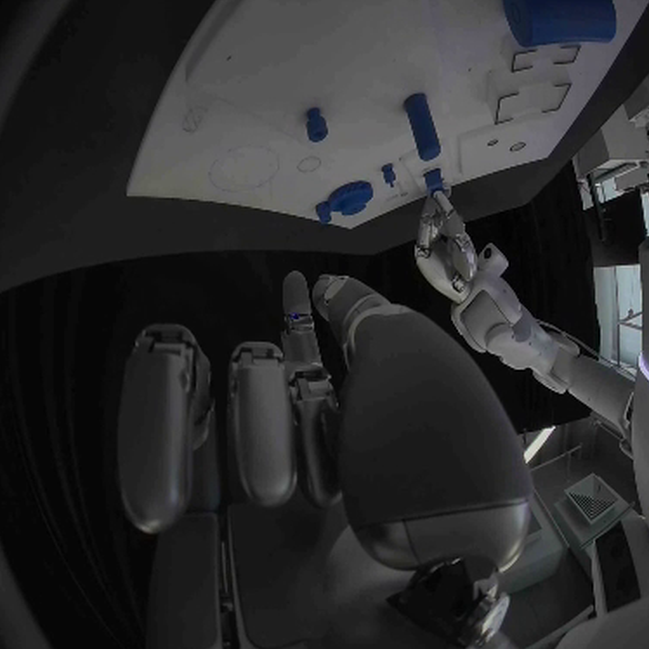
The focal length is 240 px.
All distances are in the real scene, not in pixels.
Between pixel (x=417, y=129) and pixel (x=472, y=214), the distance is 23 inches.
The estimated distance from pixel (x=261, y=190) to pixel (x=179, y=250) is 6 inches.
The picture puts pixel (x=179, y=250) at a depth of 11 inches.
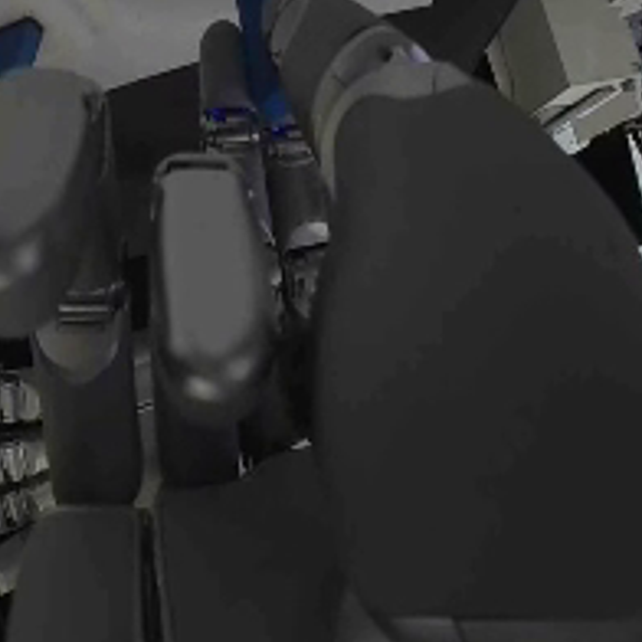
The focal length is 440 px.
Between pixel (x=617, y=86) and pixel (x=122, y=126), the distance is 65 inches.
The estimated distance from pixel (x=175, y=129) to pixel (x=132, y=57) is 4 inches.
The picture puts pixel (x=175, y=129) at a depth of 12 inches.
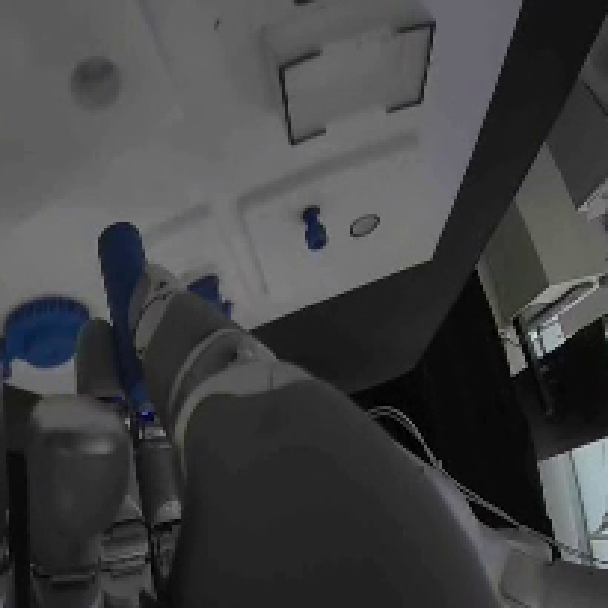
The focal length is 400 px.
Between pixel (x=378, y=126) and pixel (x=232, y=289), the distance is 6 inches.
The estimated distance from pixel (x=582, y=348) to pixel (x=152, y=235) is 67 inches.
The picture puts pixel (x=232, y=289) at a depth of 12 inches.
